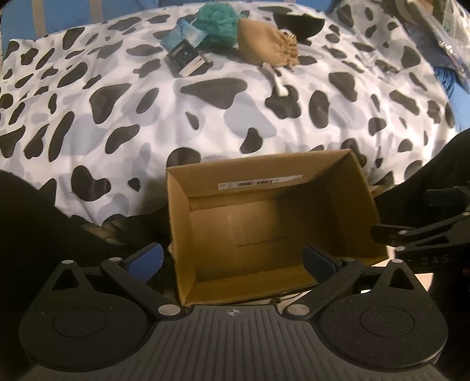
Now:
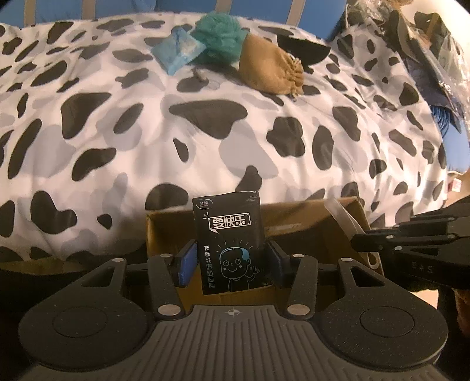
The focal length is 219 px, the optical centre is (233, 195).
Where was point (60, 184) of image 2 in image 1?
[96, 158]
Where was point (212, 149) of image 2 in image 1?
[218, 117]
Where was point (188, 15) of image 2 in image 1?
[190, 6]
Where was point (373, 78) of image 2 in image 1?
[374, 44]
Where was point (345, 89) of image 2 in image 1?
[344, 57]
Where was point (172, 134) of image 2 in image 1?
[184, 108]
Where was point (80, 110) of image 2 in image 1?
[106, 99]
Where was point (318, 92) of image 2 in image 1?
[315, 61]
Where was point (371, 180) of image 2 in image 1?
[371, 136]
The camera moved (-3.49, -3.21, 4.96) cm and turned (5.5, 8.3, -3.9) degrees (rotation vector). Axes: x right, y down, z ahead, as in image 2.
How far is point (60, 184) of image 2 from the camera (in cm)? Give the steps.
Same point in image 1: (96, 158)
Lens distortion: too large to triangulate
Estimated depth ≈ 19.6 cm
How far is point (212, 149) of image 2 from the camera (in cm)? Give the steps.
Same point in image 1: (218, 117)
Lens distortion: small
With the camera's turn undone = (218, 117) rotated by (-5.5, -8.3, 3.9) degrees = (191, 137)
Disparity in x = 191 − 212 = -21 px
Pixels from centre = 191 − 233 = -42 px
Depth = (focal length × move right − pixels from centre × move ahead) ÷ disparity = (219 × (-3.49) − (-42) × 4.96) ÷ (-21) = (-764.31 − (-208.32)) ÷ (-21) = -555.99 ÷ (-21) = 26.5 cm
